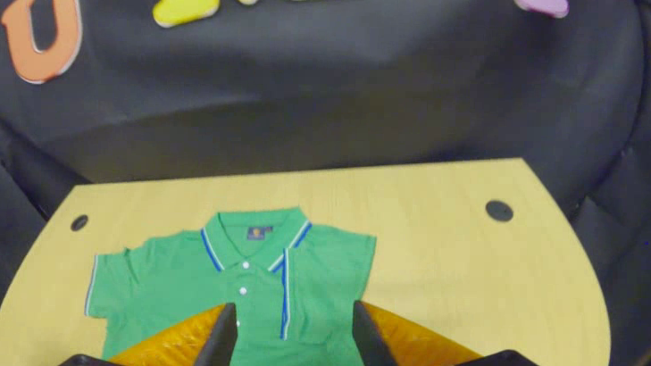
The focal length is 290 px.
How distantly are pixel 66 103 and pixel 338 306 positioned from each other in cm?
65.8

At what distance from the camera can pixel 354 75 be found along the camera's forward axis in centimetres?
39.9

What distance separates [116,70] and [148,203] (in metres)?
0.312

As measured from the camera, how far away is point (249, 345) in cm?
28.3

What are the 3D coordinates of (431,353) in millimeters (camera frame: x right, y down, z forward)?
(45, 75, 88)

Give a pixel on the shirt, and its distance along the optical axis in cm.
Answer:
(248, 283), 35.9 cm

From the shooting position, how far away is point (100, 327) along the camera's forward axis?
0.890 ft

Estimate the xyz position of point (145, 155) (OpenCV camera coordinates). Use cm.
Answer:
(-37.2, -6.6, 50.5)

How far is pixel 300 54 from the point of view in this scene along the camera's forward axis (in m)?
0.372

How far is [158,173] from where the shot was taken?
0.549m

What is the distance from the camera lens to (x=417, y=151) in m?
0.525

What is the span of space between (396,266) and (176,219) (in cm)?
38.7

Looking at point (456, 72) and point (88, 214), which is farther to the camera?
point (88, 214)

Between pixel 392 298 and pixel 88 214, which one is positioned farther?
pixel 88 214

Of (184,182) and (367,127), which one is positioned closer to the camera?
(367,127)

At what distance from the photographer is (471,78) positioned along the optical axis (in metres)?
0.391

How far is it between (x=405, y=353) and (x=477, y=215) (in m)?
0.409

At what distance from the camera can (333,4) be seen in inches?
12.41
